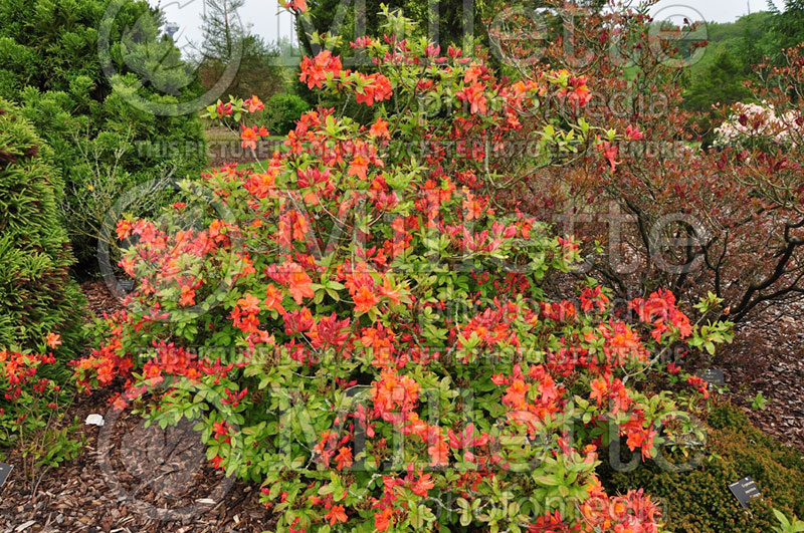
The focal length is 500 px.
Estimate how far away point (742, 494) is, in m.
2.057
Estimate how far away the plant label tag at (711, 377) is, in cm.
310.9
